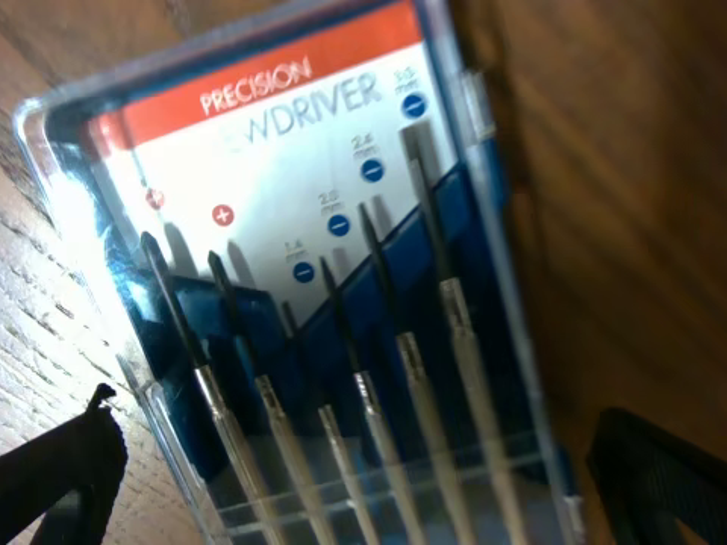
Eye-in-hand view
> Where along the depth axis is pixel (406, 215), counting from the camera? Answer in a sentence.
The camera is 9.6 cm from pixel (406, 215).
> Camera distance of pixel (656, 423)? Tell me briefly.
Close to 11.0 cm.
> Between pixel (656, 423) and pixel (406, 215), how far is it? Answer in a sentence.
I get 7.3 cm.
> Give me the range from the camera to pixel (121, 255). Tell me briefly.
Estimated at 9.9 cm.
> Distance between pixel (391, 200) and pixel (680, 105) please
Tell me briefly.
Just about 5.7 cm.
